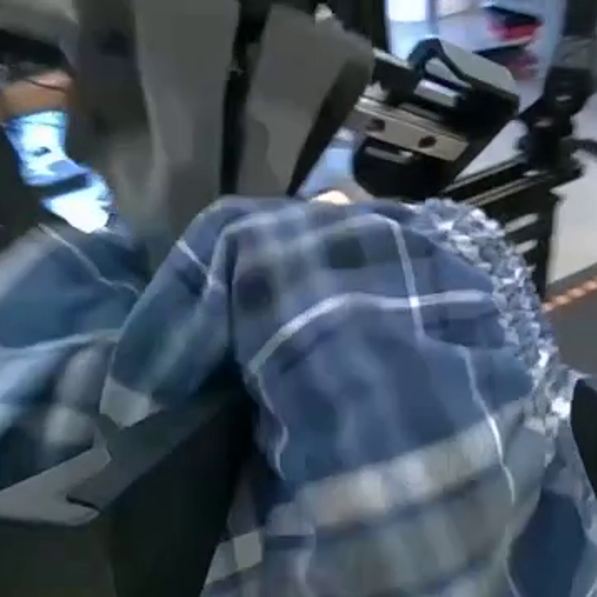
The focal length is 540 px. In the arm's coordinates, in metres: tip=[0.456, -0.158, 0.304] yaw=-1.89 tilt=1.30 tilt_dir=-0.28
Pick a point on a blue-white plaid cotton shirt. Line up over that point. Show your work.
Blue-white plaid cotton shirt: pixel (359, 384)
Going straight down, the gripper lands at: (413, 400)
Gap right in the image ≈ -0.008 m
Gap up in the image ≈ -0.015 m, ignoring height (the point only appears above the landing spot because of the viewpoint)
Image right, in the arm's axes = (cos(yaw), sin(yaw)) = (cos(-1.89), sin(-1.89)) = (-0.314, -0.949)
Image up, in the arm's axes = (-sin(yaw), cos(yaw)) = (0.949, -0.314)
Move = gap right · image right + gap up · image up = -0.008 · (-0.314, -0.949) + (-0.015) · (0.949, -0.314) = (-0.012, 0.012) m
New position = tip + move = (0.456, -0.158) + (-0.012, 0.012) = (0.444, -0.146) m
Distance to move = √((-0.012)² + 0.012²) = 0.017 m
Lined up before the move (within 0.02 m)? 0.017 < 0.02, so yes
